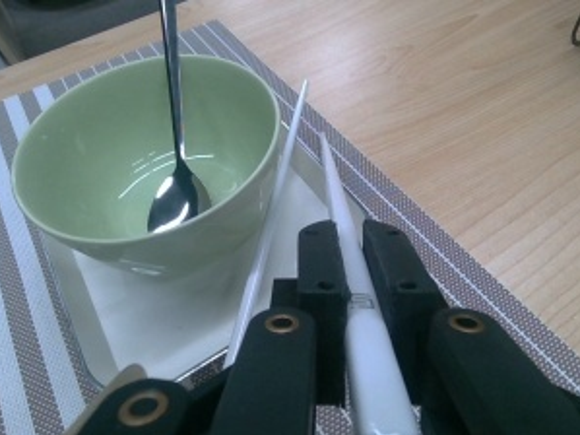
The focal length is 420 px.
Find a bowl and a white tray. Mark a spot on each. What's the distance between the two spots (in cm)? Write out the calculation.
Bowl: pixel (94, 162), depth ≈ 22.5 cm
White tray: pixel (154, 323), depth ≈ 20.8 cm
Gap across the image ≈ 9.1 cm
Depth gap = 22.5 - 20.8 = 1.7 cm
Straight-line distance = sqrt(gap across the image^2 + depth gap^2) = sqrt(9.1^2 + 1.7^2) = 9.3 cm
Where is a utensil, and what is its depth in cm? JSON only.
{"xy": [183, 199], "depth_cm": 21.6}
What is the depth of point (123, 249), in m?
0.163
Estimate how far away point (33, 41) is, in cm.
150.1
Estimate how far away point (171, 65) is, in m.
0.222
